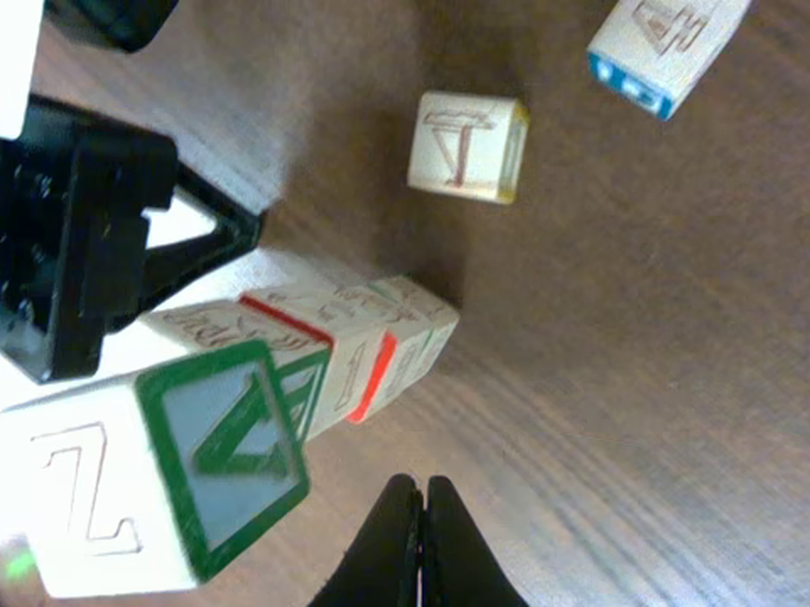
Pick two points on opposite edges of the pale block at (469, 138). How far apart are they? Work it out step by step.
Real size ≈ 3.1 cm
Opposite edges: (460, 196), (477, 96)
Apparent size = √((477 − 460)² + (196 − 96)²) = 101 px
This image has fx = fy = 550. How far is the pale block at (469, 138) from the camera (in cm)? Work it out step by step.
Depth = focal length × real size / apparent size = 550 × 3.1 / 101 = 16.9 cm
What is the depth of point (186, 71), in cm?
24.3
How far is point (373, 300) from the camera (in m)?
0.172
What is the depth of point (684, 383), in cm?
18.6
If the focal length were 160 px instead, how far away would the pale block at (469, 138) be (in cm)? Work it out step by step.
Depth = focal length × real size / apparent size = 160 × 3.1 / 101 = 4.9 cm
